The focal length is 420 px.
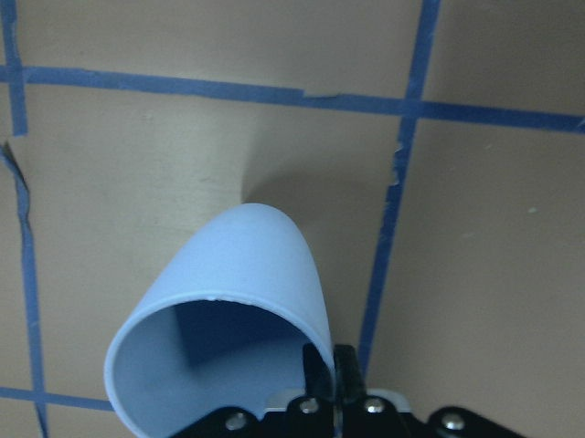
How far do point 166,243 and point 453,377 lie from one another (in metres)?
0.23

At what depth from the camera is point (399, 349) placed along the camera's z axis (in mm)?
308

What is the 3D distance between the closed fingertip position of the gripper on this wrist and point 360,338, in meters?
0.15

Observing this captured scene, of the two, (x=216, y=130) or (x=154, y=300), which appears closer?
(x=154, y=300)

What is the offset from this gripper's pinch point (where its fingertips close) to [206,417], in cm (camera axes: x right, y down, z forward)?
(-3.5, -0.7, -5.2)

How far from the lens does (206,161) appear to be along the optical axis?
273 millimetres

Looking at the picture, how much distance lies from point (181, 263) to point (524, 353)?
0.27 metres

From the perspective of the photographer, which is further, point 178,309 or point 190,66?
point 190,66

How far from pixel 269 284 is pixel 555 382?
0.28m

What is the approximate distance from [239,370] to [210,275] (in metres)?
0.08

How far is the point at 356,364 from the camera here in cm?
14.0

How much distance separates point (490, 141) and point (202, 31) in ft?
0.62

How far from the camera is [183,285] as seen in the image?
0.14 meters

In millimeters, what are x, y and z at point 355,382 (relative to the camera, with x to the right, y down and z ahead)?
(18, 50, 129)

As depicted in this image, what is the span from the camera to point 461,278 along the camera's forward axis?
29.0 cm

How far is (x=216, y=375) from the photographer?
19.9 centimetres

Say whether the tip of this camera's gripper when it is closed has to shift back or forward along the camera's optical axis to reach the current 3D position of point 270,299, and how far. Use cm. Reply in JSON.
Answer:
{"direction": "back", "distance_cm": 2.0}

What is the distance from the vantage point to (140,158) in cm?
27.4

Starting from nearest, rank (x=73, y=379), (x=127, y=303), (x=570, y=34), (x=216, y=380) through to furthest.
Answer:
(x=216, y=380)
(x=570, y=34)
(x=127, y=303)
(x=73, y=379)

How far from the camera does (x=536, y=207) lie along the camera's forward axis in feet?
0.90

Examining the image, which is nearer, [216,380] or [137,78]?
[216,380]

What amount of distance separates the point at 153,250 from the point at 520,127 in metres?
0.25

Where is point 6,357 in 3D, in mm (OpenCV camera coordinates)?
(-223, 107, 323)

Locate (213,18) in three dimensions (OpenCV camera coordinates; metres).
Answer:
(-0.049, -0.117, 0.248)

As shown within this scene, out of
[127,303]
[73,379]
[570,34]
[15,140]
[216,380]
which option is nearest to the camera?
[216,380]

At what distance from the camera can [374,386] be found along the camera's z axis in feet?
1.04

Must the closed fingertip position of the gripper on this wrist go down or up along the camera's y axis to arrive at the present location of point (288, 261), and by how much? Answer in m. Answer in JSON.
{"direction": "up", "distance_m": 0.040}
